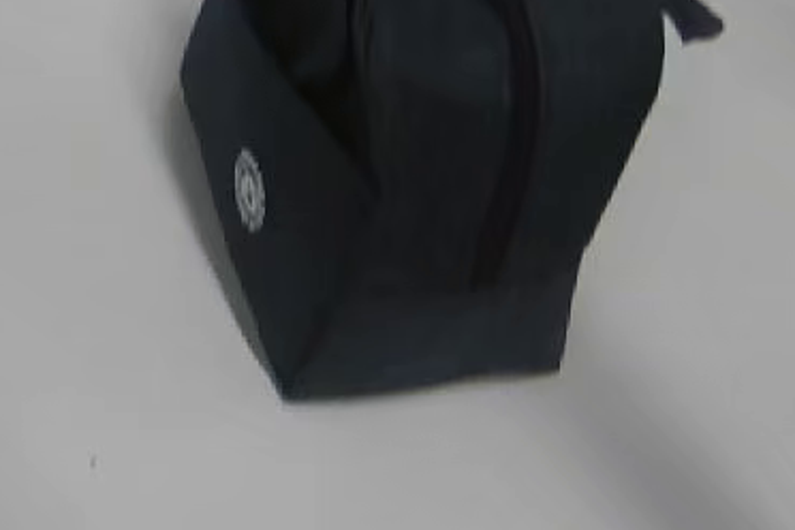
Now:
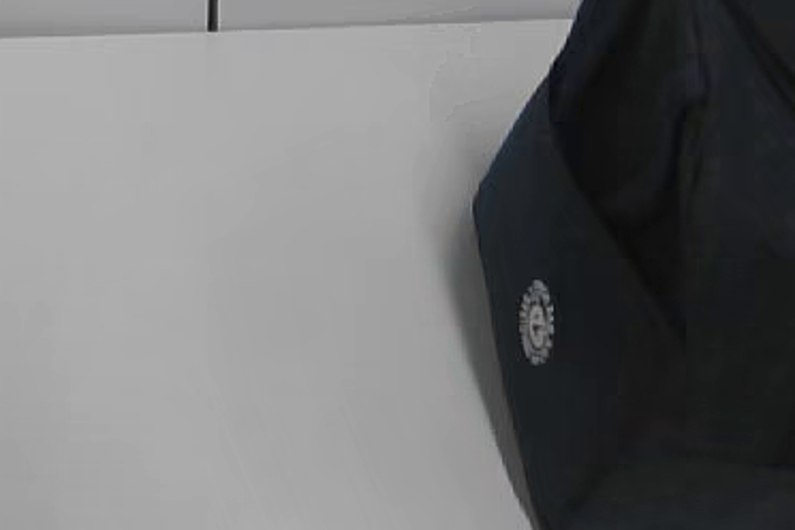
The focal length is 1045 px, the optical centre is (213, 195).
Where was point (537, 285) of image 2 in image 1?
[245, 154]
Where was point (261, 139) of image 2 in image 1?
out of view
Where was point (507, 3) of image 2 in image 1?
out of view
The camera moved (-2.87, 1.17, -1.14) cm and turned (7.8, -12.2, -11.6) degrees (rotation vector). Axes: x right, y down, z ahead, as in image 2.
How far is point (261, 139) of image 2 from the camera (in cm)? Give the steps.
In image 1: out of view, so can't triangulate
Estimated depth ~ 53.5 cm
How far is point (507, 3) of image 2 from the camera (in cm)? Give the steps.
In image 1: out of view, so can't triangulate
Estimated depth ~ 66.1 cm
